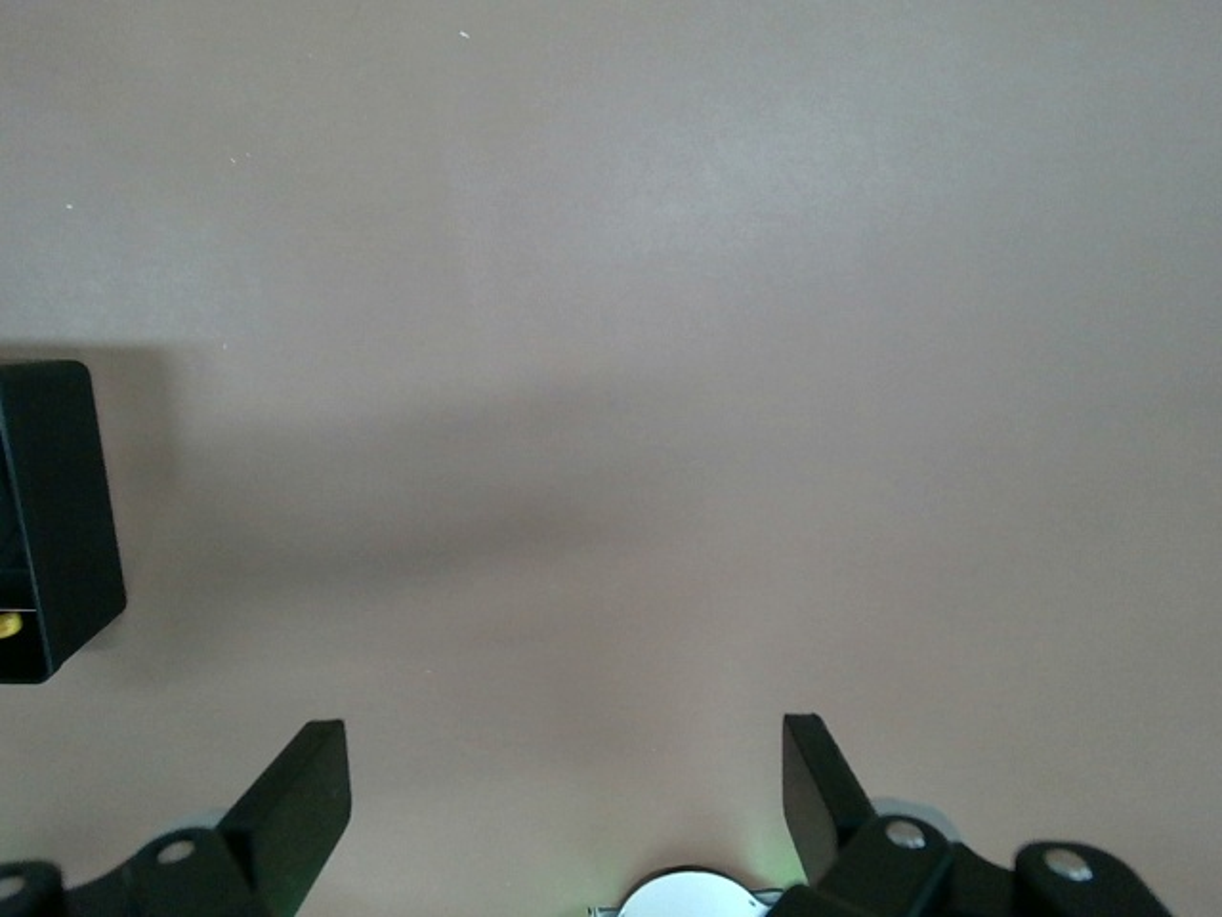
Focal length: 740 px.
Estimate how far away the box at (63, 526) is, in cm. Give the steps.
True size ≈ 23.3 cm
Opposite edges: (63, 360), (63, 663)
Size in the image = 663 - 360 = 303 px
Depth = focal length * true size / size in the image = 740 * 23.3 / 303 = 56.9 cm
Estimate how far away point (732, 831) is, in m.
0.695
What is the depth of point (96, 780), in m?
0.703
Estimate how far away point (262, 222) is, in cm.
56.9
